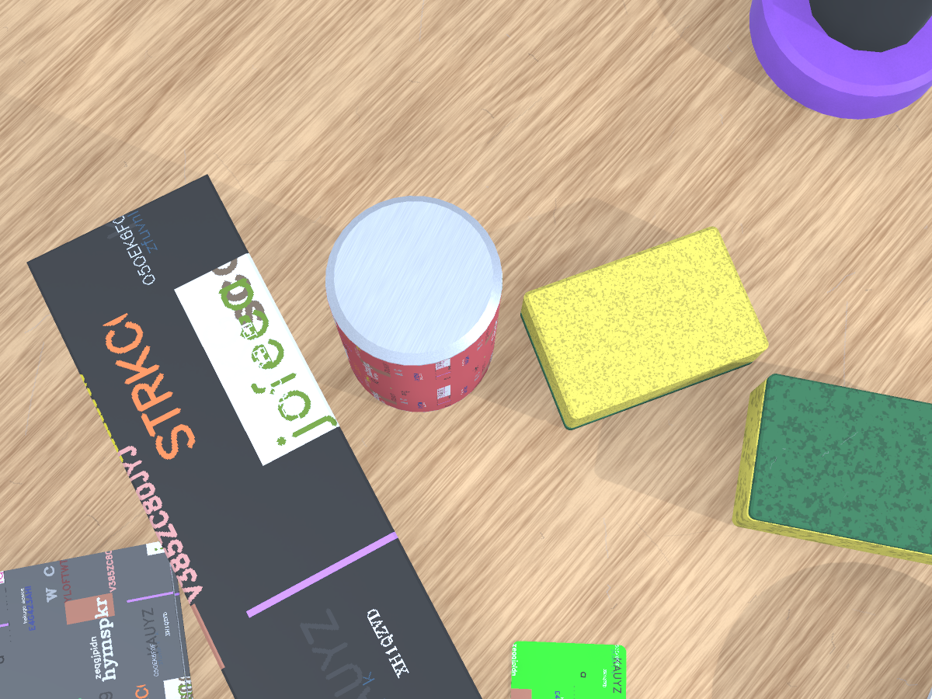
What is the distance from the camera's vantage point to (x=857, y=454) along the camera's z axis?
0.555 meters

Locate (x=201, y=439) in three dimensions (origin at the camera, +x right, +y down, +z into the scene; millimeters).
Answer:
(-72, 24, 326)

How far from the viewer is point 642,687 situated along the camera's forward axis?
567mm

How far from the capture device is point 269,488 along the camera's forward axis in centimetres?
32.3

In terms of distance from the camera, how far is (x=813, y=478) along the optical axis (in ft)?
1.811

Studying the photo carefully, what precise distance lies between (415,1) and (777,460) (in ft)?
1.015

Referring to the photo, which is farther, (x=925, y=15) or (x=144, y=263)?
(x=925, y=15)

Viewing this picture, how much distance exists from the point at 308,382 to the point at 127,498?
29.0 centimetres

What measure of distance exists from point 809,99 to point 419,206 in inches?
9.54

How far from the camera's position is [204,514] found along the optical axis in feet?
1.055

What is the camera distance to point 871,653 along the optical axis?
1.878 feet

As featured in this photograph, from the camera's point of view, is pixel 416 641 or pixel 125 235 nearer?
pixel 416 641

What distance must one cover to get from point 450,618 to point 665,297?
18.5cm

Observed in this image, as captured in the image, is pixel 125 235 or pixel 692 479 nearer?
pixel 125 235

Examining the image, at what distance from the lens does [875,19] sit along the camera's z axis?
57.9 cm

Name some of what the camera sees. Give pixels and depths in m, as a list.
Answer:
- sponge (641,327): 0.575 m

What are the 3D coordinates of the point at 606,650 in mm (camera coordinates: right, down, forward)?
(66, 142, 571)

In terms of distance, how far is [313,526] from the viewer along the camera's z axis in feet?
1.053
